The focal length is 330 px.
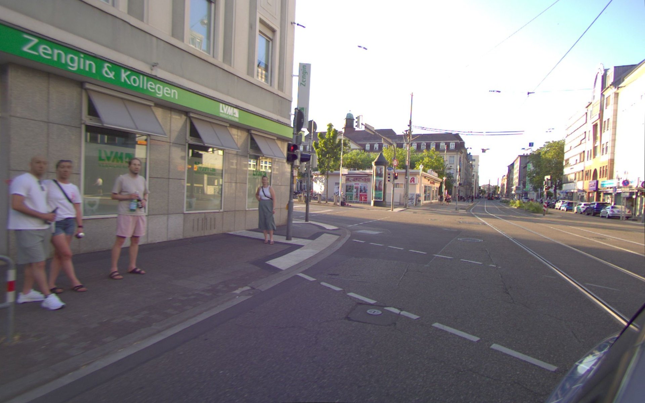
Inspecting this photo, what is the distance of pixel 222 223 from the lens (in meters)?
10.1

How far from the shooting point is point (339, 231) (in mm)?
11819

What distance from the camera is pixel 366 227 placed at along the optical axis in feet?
45.0

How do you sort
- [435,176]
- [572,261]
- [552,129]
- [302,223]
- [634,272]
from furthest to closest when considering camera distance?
1. [435,176]
2. [552,129]
3. [302,223]
4. [572,261]
5. [634,272]

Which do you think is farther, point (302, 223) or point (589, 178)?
point (589, 178)

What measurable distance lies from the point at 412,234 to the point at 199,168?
734cm

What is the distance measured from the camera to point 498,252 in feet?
28.2

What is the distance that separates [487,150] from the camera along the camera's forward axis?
31.1m

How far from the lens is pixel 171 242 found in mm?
7953

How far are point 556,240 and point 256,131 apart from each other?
10.6 meters

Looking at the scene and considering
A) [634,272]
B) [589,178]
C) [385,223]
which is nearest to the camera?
[634,272]

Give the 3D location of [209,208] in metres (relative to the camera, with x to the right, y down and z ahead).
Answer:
(-3.15, 0.31, 9.62)

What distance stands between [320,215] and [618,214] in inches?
1248

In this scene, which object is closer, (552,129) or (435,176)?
(552,129)

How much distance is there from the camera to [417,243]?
965 centimetres

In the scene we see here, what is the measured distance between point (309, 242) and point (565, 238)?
31.2ft

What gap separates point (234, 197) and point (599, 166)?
63.5 metres

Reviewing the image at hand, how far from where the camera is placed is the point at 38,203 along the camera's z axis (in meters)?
4.04

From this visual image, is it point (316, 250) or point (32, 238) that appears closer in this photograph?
point (32, 238)

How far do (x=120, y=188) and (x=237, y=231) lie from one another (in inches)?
204

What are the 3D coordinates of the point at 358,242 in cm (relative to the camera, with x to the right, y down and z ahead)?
(115, 124, 960)

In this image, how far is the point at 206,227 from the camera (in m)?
9.55

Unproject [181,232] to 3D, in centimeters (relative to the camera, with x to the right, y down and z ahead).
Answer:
(-358, 89, 876)
